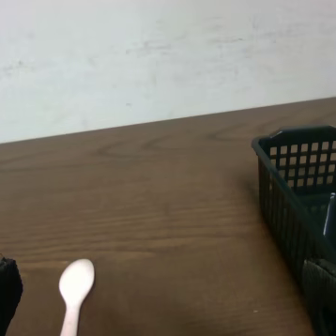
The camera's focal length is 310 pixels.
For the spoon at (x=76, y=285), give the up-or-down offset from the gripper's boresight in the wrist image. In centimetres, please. down: 15.5 centimeters
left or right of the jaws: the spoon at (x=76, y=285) left
